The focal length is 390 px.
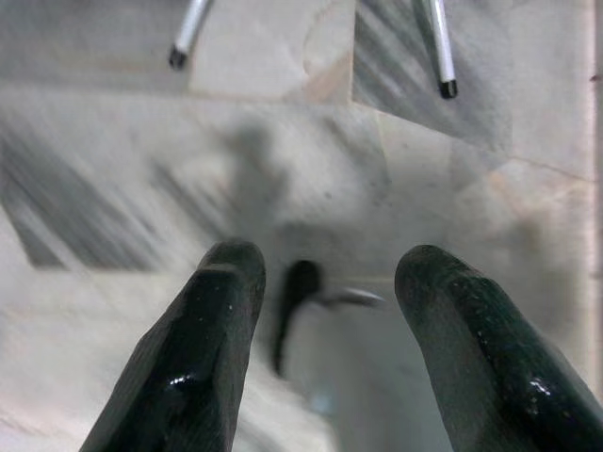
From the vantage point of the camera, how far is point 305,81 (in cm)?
69.6

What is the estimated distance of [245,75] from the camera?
68.8cm

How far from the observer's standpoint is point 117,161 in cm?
65.9

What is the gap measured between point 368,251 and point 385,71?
0.339 metres

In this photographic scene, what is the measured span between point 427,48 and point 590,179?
40.6 centimetres

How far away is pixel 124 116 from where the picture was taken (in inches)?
26.34

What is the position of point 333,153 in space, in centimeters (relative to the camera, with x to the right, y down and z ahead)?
(4.5, -12.7, 68.6)

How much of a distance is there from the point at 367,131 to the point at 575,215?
42.6 centimetres

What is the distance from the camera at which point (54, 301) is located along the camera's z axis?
0.635 meters

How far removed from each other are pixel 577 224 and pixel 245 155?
633mm

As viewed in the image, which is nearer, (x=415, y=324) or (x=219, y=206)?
(x=415, y=324)

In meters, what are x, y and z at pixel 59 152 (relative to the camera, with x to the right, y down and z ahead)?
(-0.430, -0.125, 0.656)

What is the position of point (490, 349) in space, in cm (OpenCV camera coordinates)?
(2.9, 2.0, 6.0)

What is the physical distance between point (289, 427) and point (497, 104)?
0.691 m

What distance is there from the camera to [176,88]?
67.9 centimetres

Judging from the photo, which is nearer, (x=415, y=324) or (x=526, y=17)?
(x=415, y=324)

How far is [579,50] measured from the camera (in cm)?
76.7

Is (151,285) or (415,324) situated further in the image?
(151,285)

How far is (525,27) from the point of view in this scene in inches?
29.85

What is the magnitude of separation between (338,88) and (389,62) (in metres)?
0.111

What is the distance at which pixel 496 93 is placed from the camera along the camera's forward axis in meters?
0.733
